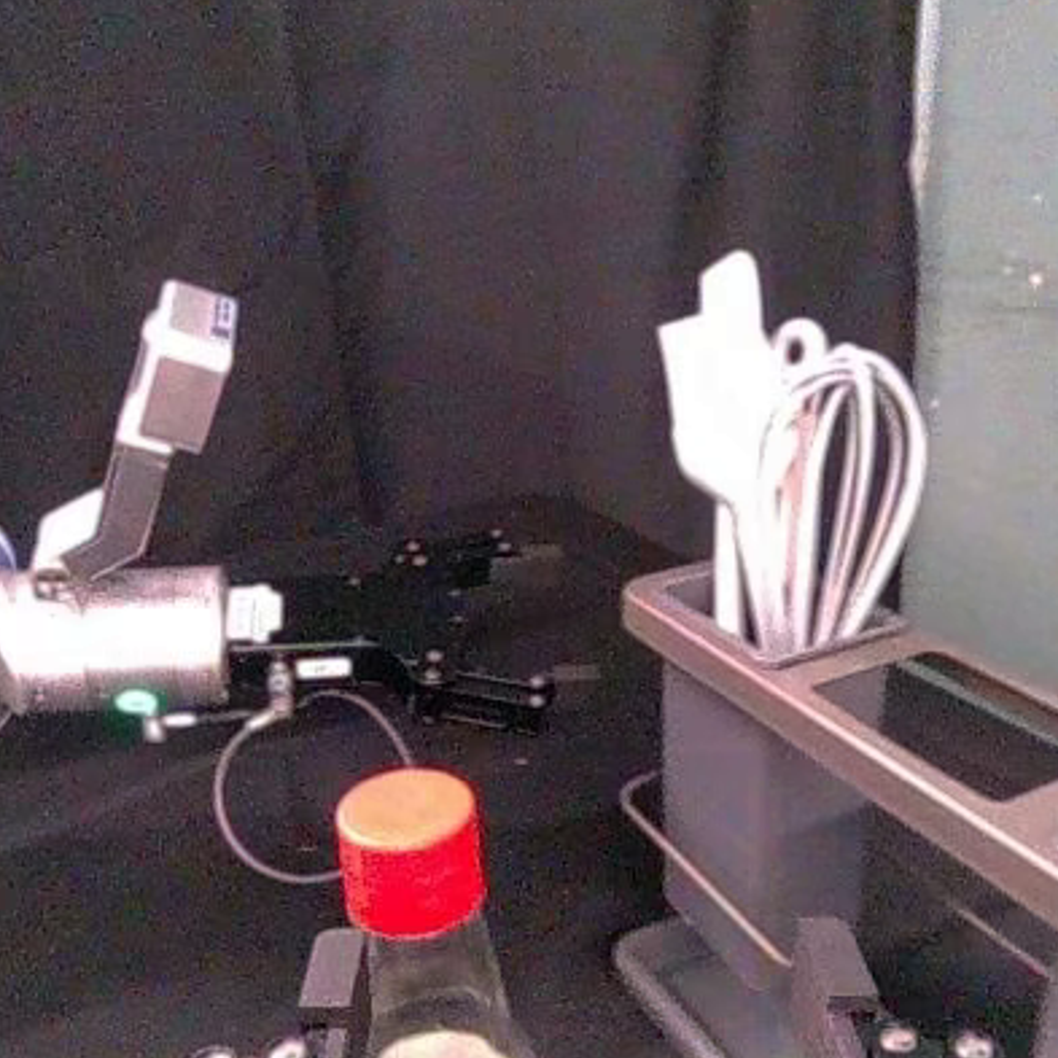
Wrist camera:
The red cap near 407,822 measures 28 millimetres across.
